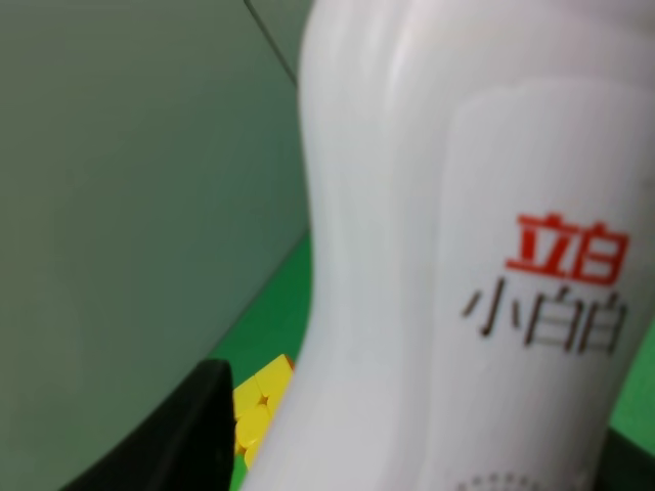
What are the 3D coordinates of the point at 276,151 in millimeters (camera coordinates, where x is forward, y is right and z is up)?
(432, -35, 63)

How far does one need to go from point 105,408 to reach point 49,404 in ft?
0.119

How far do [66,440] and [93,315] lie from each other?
0.275 ft

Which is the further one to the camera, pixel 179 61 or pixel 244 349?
pixel 244 349

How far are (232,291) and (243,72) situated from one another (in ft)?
0.499

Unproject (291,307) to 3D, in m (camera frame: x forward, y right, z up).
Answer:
(0.433, -0.025, -0.045)

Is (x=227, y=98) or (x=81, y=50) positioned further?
(x=227, y=98)

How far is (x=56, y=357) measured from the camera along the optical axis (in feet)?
1.237

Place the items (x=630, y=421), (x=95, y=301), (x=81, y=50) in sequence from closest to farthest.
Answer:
(x=630, y=421)
(x=81, y=50)
(x=95, y=301)

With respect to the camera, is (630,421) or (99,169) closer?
(630,421)

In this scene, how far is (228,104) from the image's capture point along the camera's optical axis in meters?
0.394

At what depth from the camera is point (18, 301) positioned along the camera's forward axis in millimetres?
353

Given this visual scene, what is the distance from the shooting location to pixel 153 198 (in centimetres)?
38.2

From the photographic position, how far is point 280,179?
17.43 inches

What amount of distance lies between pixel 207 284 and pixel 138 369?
7.1 centimetres

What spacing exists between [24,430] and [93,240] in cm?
12.3

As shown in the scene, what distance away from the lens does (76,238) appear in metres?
0.361

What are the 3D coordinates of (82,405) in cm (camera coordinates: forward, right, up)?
(39.7, -15.5, -10.3)

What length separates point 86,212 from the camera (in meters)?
0.360

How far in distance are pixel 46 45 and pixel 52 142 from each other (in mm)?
50

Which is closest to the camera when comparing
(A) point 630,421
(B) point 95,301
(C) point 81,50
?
(A) point 630,421

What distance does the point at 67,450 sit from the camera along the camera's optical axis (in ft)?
1.306

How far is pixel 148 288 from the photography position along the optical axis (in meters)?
0.402
